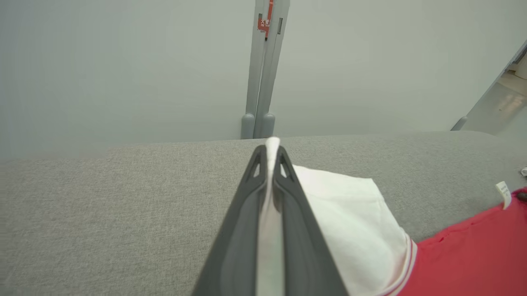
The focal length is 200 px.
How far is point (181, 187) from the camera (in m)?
0.220
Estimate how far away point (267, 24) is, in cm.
46.4
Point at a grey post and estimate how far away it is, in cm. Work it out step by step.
Position in the image: (264, 69)
Endpoints: (249, 67), (276, 70)
Span in the image = sqrt((276 - 249)**2 + (70 - 67)**2) = 27 px
Real span ~ 7.5 cm
Depth = focal length * real span / span in the image = 200 * 7.5 / 27 = 55.6 cm
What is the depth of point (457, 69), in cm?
69.0
